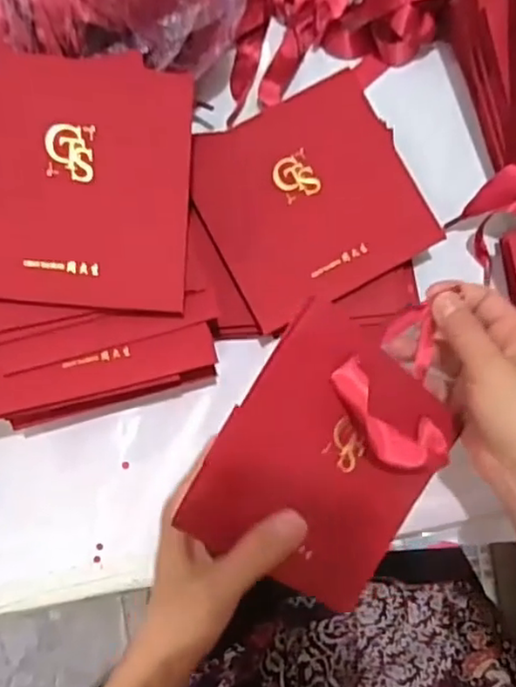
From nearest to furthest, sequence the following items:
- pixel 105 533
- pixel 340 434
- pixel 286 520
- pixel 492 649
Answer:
pixel 286 520
pixel 340 434
pixel 105 533
pixel 492 649

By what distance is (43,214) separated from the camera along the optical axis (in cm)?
39.3

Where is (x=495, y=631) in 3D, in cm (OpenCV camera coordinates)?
(20.2, 24.4, 49.8)

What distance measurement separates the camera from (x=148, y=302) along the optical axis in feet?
1.312

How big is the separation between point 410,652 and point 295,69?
47.0 cm

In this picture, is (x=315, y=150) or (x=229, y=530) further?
(x=315, y=150)

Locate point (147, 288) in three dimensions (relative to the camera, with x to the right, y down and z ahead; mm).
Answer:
(-67, -31, 399)

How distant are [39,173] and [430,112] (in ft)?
0.976

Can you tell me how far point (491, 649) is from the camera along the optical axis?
489 millimetres

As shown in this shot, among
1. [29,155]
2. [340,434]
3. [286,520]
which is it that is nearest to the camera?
[286,520]

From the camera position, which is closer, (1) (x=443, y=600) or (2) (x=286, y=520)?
(2) (x=286, y=520)

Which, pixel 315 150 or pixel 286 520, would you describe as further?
pixel 315 150

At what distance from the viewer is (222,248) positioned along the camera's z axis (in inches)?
17.80

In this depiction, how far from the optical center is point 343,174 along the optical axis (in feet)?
1.495

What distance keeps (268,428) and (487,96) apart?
0.301m

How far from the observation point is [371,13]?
1.691ft

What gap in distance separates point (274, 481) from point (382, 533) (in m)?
0.085

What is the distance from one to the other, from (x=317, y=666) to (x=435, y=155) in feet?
1.360

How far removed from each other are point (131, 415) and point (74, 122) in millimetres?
186

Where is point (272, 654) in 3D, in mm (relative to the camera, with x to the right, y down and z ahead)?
(12, 265, 505)

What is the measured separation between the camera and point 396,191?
449mm

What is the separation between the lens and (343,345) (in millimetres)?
342

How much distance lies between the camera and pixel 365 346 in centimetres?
34.6
